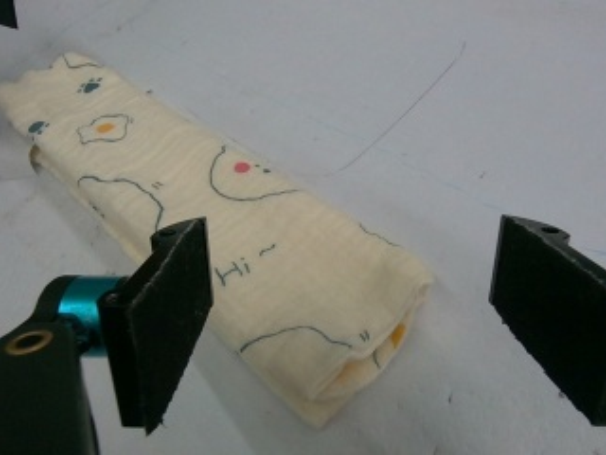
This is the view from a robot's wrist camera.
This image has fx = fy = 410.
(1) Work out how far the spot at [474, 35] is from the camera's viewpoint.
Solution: Close to 0.239 m.
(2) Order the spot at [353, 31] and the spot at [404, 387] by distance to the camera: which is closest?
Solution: Should be the spot at [404, 387].
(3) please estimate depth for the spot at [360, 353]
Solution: I'd estimate 0.130 m.
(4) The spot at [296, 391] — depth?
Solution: About 0.125 m.
